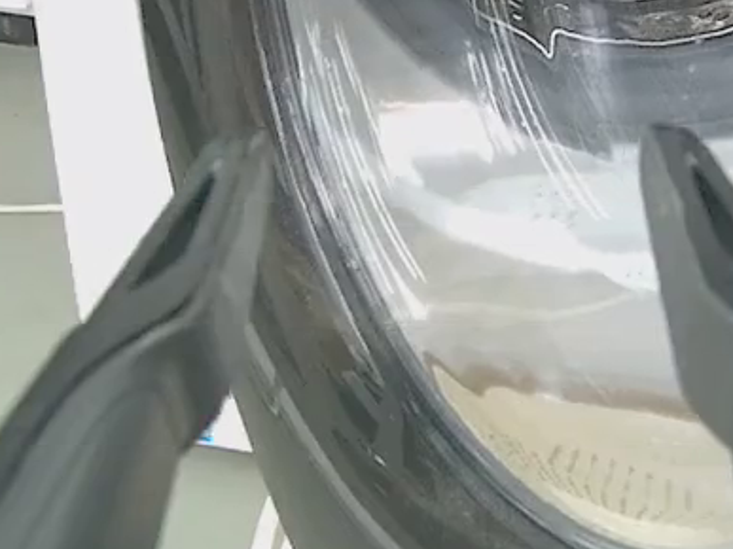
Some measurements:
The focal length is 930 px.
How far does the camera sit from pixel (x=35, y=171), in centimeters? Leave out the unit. 97.2
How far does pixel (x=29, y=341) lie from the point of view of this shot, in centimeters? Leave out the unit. 79.6
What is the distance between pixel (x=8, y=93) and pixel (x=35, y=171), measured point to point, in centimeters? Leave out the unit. 17.1
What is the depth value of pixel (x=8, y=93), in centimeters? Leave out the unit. 108.7
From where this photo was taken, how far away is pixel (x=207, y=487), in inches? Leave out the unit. 27.3
